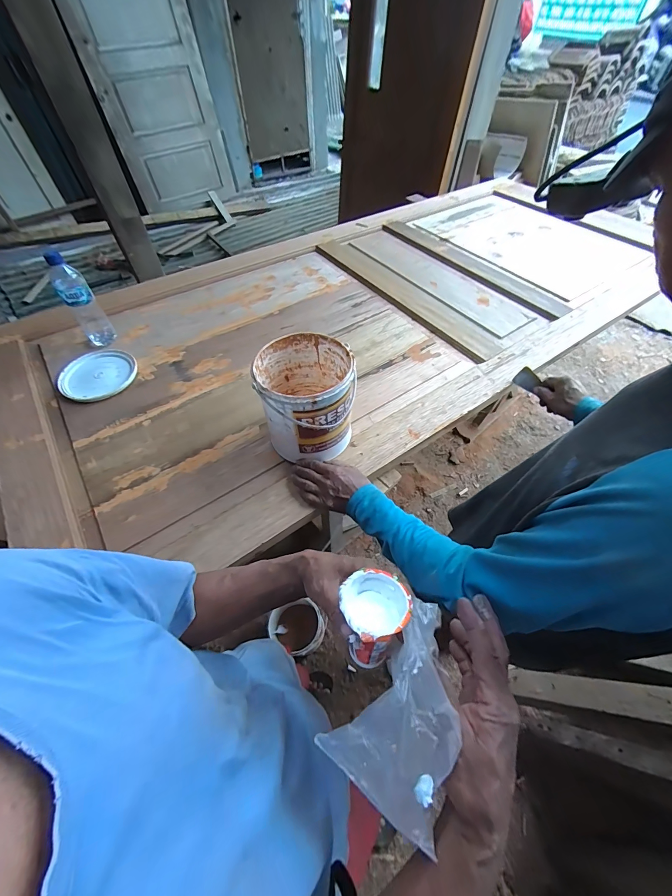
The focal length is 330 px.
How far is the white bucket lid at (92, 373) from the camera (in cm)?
82.5
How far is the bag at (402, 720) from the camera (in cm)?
29.1
